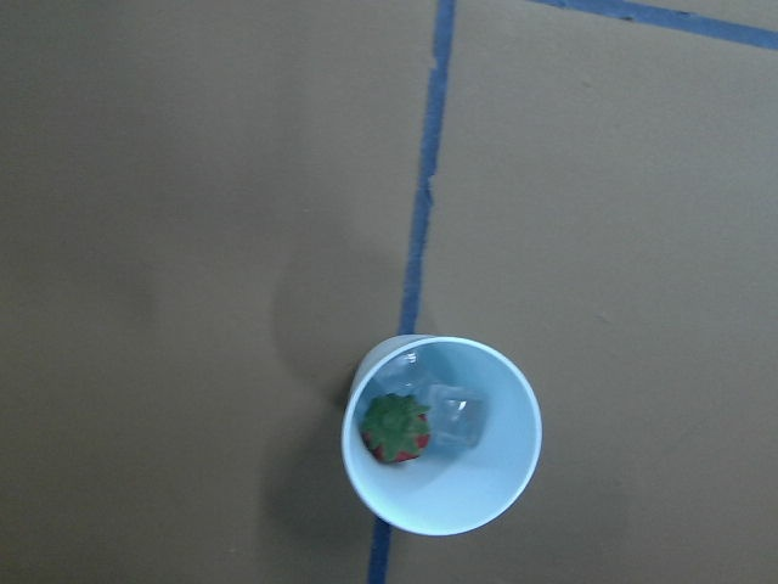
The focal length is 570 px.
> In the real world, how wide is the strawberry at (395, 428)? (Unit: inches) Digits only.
1.3
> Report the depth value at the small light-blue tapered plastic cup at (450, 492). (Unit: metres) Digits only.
0.247
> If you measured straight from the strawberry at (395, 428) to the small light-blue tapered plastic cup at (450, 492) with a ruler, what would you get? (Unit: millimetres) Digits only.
43
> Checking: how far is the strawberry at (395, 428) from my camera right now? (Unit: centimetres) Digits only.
27.6
